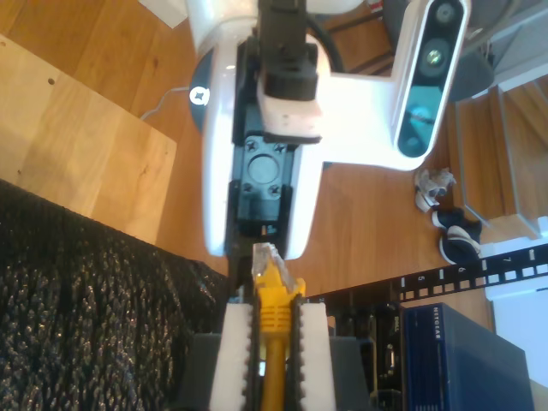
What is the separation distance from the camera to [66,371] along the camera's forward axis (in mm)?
450

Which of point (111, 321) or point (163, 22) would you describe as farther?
point (163, 22)

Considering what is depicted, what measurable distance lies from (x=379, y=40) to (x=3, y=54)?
2.99 metres

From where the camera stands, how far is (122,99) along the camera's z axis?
187.4 cm

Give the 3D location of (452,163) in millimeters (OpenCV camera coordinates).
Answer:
(1219, -281, 3711)

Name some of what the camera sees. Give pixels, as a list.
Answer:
- yellow cable [274, 359]

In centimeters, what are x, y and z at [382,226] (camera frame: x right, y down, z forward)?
(57.7, 13.0, 295.6)

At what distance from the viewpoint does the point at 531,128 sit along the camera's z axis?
13.308ft

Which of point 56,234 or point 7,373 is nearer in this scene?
point 7,373

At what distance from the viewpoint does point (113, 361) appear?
48.3 centimetres

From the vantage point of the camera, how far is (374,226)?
288.8cm

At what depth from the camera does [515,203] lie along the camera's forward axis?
347.4 centimetres

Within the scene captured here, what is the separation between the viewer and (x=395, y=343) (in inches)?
20.84

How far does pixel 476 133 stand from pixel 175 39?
2479 mm

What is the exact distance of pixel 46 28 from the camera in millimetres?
1712

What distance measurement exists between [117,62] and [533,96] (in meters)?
3.25

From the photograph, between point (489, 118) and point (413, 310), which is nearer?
point (413, 310)

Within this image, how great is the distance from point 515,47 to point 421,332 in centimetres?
372.0
